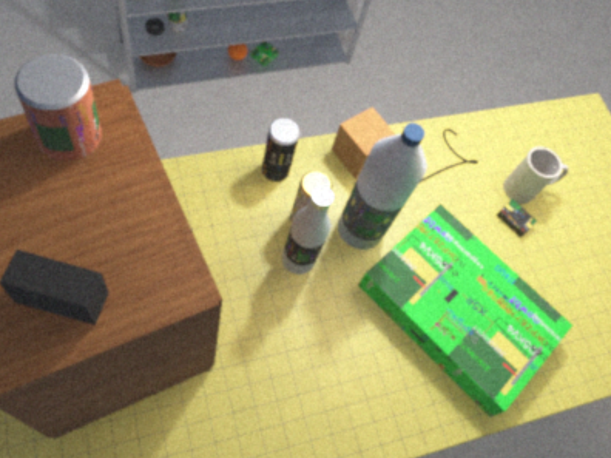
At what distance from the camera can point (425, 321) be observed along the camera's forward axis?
991mm

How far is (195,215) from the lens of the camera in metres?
1.069

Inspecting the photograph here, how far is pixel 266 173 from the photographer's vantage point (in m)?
1.106

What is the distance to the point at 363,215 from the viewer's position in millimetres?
987

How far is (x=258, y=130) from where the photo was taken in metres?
2.211

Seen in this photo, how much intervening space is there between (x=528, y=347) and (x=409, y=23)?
1.902 meters

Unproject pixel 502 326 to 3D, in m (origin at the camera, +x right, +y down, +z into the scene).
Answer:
(0.325, 0.160, 1.009)

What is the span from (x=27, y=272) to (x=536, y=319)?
0.793m

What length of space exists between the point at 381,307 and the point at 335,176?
0.267 m

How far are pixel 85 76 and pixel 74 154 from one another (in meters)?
0.104

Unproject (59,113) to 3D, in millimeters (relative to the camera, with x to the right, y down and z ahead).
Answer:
(-258, -121, 634)

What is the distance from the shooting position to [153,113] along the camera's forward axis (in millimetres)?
2170

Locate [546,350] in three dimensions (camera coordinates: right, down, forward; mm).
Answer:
(397, 200, 1003)

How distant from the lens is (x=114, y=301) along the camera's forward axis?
2.161ft

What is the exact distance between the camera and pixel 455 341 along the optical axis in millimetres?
985

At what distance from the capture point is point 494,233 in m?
1.152
